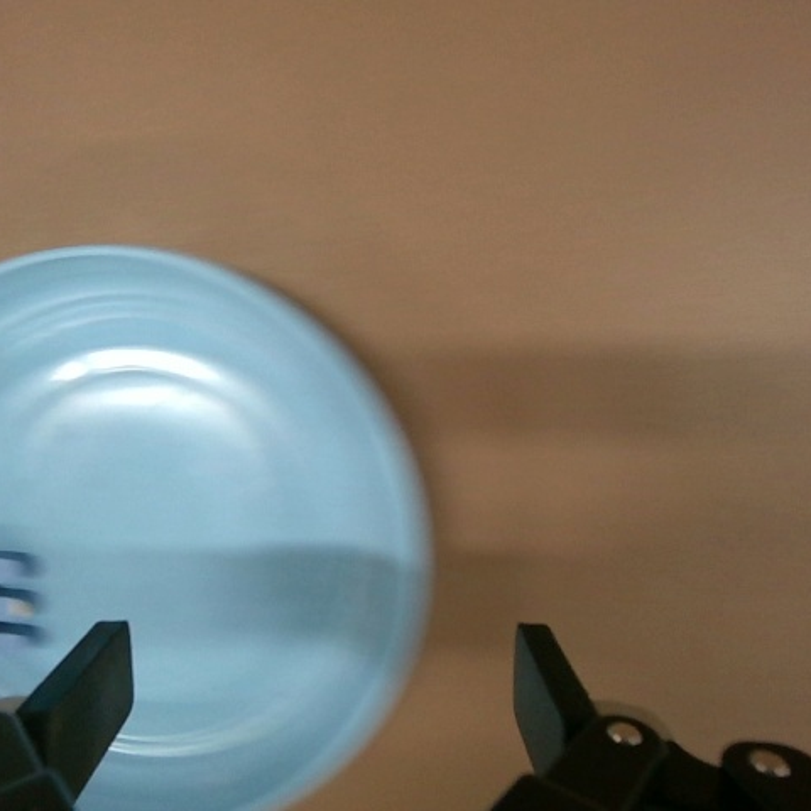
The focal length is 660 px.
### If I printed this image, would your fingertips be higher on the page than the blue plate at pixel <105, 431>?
No.

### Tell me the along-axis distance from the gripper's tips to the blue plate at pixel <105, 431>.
Around 7.0cm to go.

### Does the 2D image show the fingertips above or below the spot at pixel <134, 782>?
The fingertips appear above the spot at pixel <134, 782> in the 2D image.

